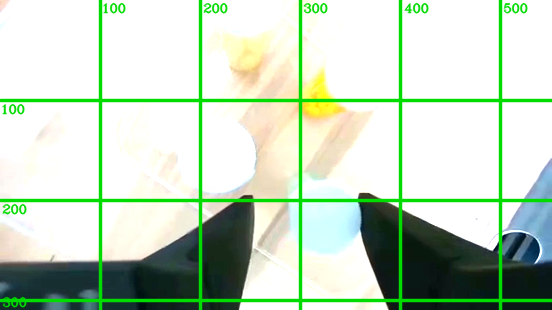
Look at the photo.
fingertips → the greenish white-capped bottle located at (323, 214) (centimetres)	0.9
